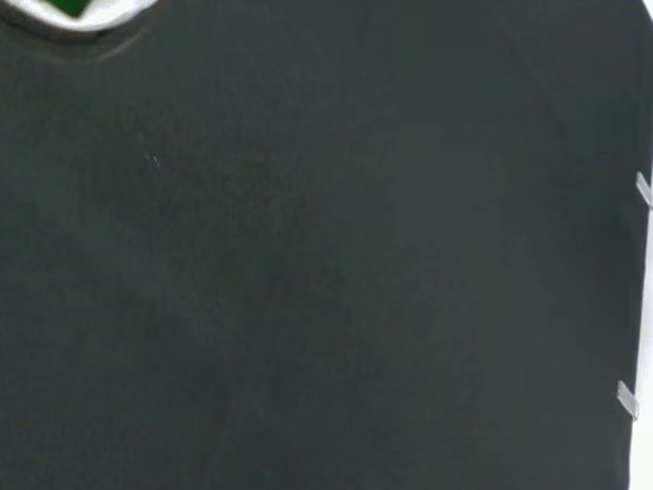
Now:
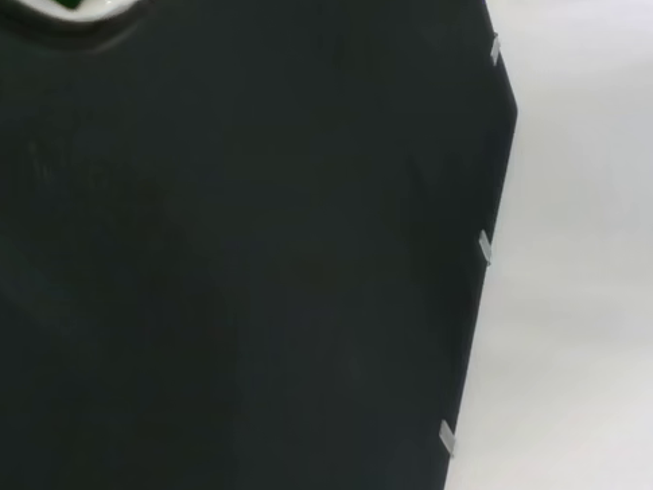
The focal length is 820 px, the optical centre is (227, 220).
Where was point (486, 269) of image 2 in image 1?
[649, 214]
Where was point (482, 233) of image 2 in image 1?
[639, 176]
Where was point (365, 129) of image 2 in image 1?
[490, 80]
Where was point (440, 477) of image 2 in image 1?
[624, 442]
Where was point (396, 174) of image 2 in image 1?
[531, 123]
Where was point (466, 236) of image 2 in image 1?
[623, 184]
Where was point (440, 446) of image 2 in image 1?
[620, 407]
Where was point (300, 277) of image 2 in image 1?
[438, 243]
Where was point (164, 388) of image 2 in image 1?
[306, 368]
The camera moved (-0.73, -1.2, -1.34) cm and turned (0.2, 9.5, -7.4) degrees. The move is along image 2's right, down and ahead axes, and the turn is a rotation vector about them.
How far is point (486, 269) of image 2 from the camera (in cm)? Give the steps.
Match in image 1: (649, 214)
Lens distortion: small
With the camera's turn undone = (649, 214) rotated by (-0.2, -9.5, 7.4) degrees = (487, 260)
Parallax in y = 260 − 269 = -9 px, too small to triangulate
Estimated depth ≈ 99.9 cm
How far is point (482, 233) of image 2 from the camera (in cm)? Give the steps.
Match in image 1: (639, 176)
Lens distortion: small
With the camera's turn undone = (639, 176) rotated by (-0.2, -9.5, 7.4) degrees = (483, 223)
Parallax in y = 223 − 233 = -10 px
Pixels from centre = 223 − 220 = 3 px
Depth = (focal length × move down − pixels from centre × move ahead) ÷ parallax = (820 × (-1.2) − 3 × (-1.34)) ÷ (-10) = (-984 − (-4.02)) ÷ (-10) = -979.98 ÷ (-10) = 98.0 cm
